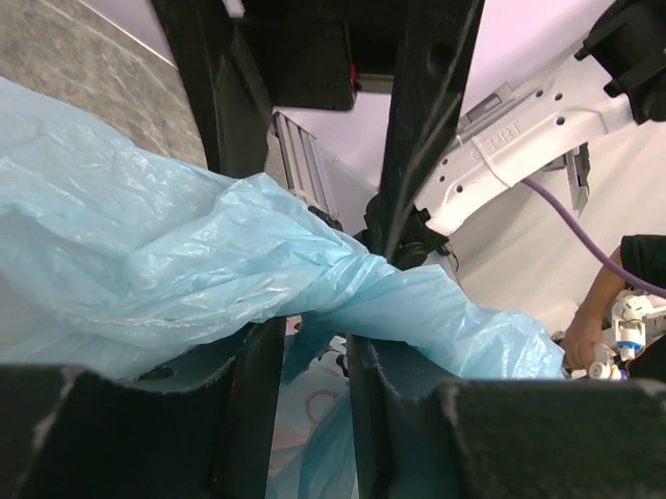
How far does the point at (41, 290) lie from the point of view of this shot? Answer in a sentence. The point at (41, 290) is at a depth of 8.9 centimetres.
Is the point at (252, 419) or is the point at (207, 456) the farther one from the camera? Answer in a sentence. Of the point at (252, 419) and the point at (207, 456), the one with the larger depth is the point at (252, 419).
Distance between the point at (207, 456) and the point at (646, 151) please
Answer in a sentence. The point at (207, 456) and the point at (646, 151) sit about 134.9 centimetres from each other.
Which is farther from the spot the photo was taken from, the point at (252, 265) or the point at (61, 370)? Answer in a sentence. Between the point at (252, 265) and the point at (61, 370), the greater distance from the camera belongs to the point at (252, 265).
